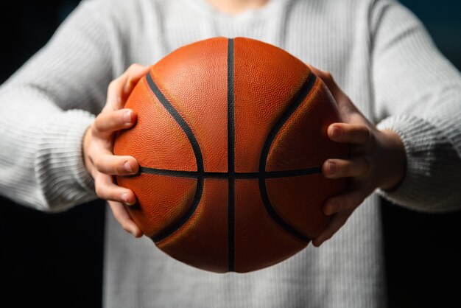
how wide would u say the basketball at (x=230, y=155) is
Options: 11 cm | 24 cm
24 cm
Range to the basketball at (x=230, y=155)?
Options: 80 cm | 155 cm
80 cm
